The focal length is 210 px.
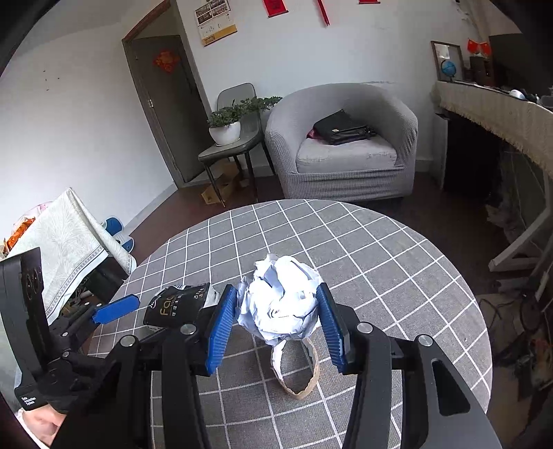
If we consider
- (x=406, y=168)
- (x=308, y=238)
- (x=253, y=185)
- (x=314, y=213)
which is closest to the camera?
(x=308, y=238)

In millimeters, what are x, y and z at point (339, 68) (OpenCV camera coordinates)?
(420, -1083, 1039)

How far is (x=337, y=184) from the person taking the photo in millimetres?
960

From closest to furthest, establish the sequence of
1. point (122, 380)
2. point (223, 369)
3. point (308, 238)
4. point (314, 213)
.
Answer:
1. point (122, 380)
2. point (223, 369)
3. point (308, 238)
4. point (314, 213)

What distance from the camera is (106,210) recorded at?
1543 millimetres

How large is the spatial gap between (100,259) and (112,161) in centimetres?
158.8

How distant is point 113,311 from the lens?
0.536 feet

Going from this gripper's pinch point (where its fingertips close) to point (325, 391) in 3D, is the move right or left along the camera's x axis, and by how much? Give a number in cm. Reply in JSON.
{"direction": "right", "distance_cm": 3.6}

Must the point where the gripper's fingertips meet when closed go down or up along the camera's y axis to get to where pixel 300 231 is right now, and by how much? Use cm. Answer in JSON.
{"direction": "up", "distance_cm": 3.8}

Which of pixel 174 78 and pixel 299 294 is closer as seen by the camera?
pixel 299 294

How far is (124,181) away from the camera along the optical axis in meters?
1.689

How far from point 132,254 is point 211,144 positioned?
72.96 inches

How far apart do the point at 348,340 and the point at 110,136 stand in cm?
234.6

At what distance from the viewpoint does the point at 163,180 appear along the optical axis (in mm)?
2145

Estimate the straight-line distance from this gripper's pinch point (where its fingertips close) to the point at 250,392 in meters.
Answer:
0.097

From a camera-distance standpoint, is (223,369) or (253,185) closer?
(223,369)

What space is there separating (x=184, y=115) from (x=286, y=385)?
281.5 centimetres

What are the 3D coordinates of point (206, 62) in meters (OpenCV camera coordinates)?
(-0.565, -1.386, 1.241)

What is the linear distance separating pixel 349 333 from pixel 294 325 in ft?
0.117

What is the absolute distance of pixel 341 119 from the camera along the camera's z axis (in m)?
1.097

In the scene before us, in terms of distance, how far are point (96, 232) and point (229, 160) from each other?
1.474 metres

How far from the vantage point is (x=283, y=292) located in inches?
4.49

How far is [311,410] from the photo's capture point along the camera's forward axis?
115 mm

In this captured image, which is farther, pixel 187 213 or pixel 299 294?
pixel 187 213

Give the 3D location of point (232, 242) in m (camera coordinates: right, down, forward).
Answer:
(-0.062, 0.014, 0.302)

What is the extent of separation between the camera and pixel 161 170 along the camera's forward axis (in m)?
2.098

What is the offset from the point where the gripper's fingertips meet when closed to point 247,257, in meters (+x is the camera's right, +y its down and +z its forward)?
(-0.037, -0.005, 0.139)
